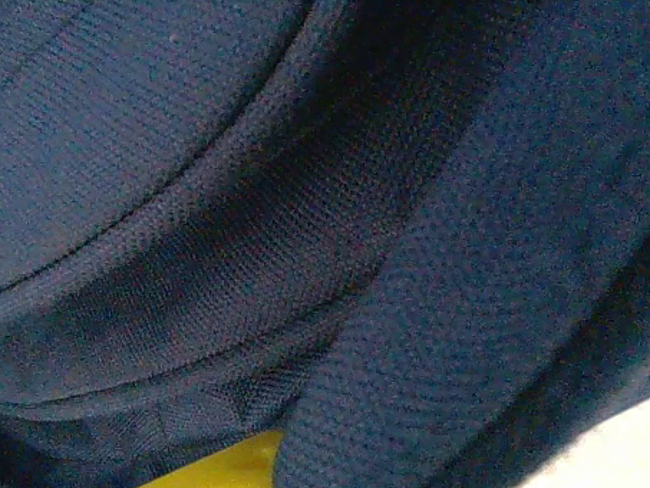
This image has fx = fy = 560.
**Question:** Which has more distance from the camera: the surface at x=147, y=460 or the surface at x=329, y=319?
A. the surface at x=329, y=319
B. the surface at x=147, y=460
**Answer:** B.

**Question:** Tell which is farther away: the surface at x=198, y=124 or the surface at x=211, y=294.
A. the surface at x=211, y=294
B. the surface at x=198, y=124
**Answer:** A.

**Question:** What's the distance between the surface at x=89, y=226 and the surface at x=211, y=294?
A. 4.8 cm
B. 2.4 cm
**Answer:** B.

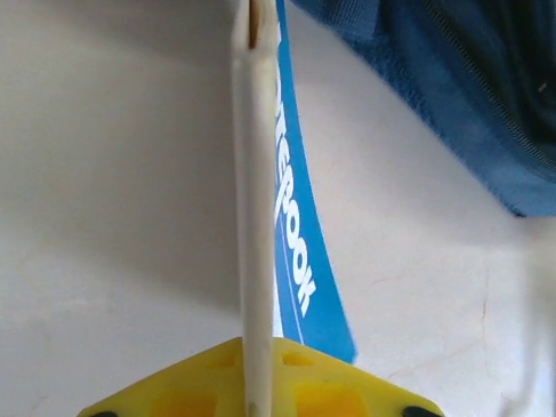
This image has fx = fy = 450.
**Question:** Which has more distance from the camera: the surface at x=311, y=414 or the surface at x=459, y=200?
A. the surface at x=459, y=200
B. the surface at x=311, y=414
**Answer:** A.

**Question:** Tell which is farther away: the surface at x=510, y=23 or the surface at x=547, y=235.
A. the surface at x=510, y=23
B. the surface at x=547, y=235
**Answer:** B.

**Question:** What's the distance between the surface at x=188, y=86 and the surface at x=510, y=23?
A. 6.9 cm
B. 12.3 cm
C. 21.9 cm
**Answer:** B.

